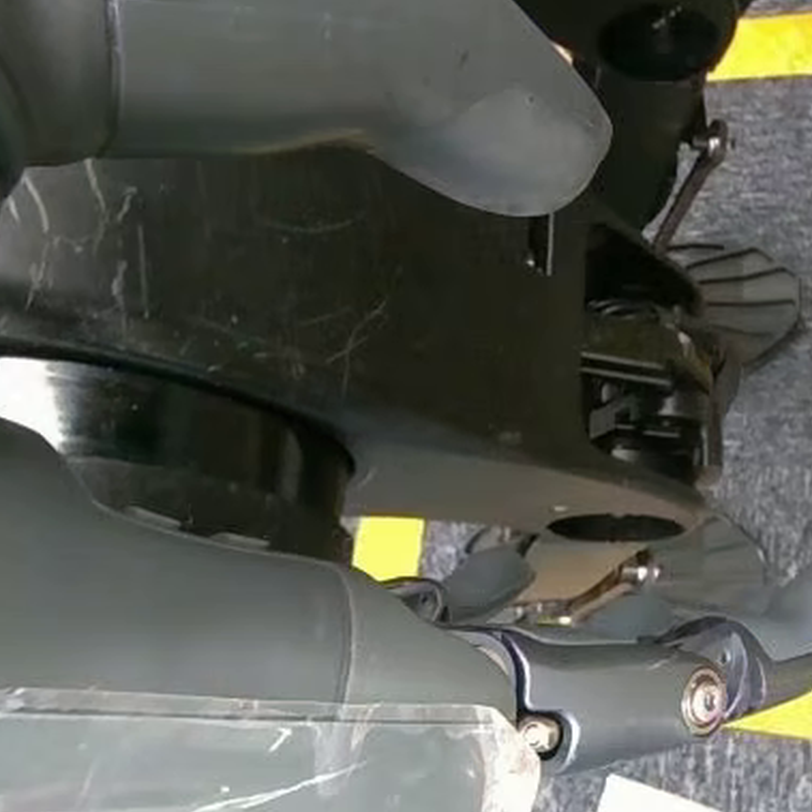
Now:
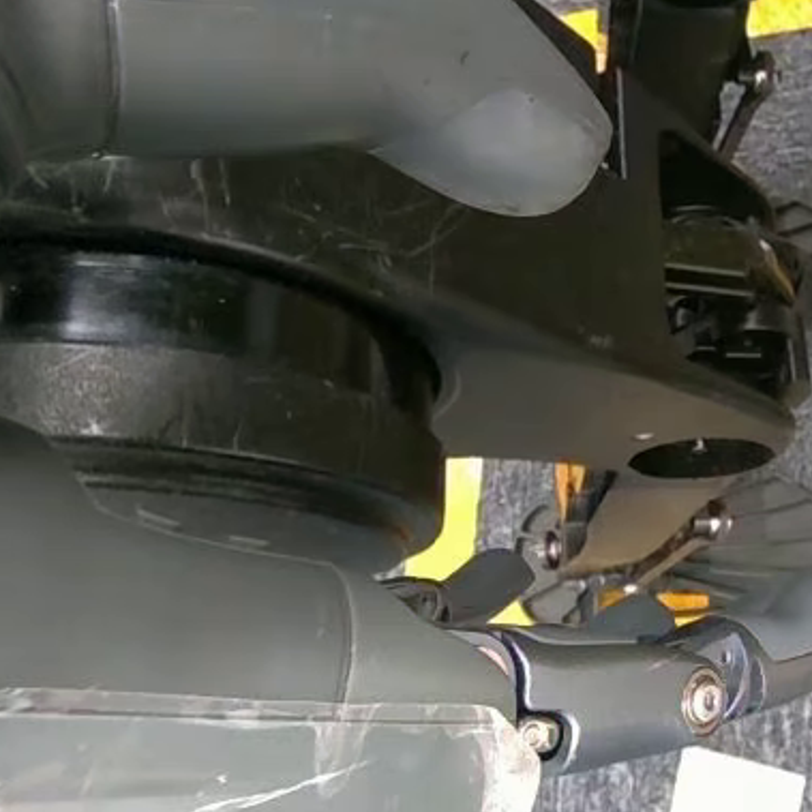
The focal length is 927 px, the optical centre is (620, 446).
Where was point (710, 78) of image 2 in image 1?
[664, 142]
